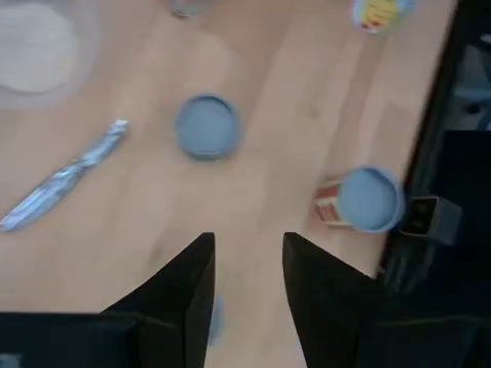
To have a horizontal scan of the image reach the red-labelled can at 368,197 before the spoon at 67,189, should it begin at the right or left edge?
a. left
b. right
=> b
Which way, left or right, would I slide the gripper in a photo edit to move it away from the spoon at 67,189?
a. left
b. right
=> b
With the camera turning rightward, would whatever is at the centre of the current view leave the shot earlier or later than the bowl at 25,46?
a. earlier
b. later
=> b
